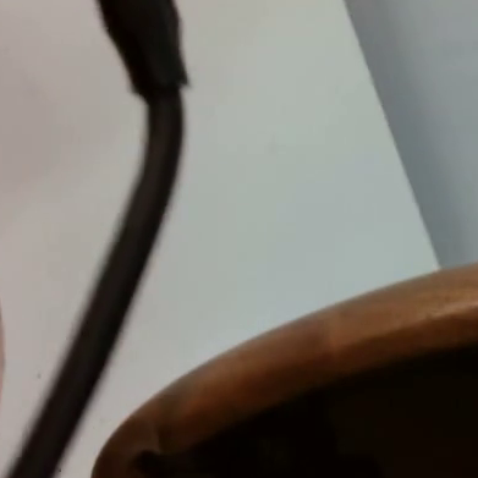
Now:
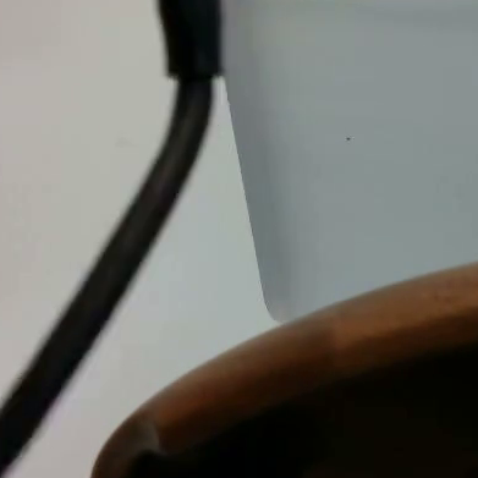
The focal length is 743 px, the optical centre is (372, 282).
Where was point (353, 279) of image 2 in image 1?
out of view
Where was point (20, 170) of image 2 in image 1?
[188, 197]
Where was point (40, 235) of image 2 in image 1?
[217, 253]
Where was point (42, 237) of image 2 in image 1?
[219, 255]
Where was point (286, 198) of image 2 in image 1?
[450, 174]
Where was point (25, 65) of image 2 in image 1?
hidden
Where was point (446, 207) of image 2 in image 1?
out of view
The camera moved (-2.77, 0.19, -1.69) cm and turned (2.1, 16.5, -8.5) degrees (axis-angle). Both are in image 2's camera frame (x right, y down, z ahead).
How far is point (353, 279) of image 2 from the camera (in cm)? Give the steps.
In image 1: out of view, so can't triangulate
Depth ≈ 58.5 cm
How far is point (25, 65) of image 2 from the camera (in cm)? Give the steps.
In image 1: hidden, so can't triangulate
Depth ≈ 39.1 cm
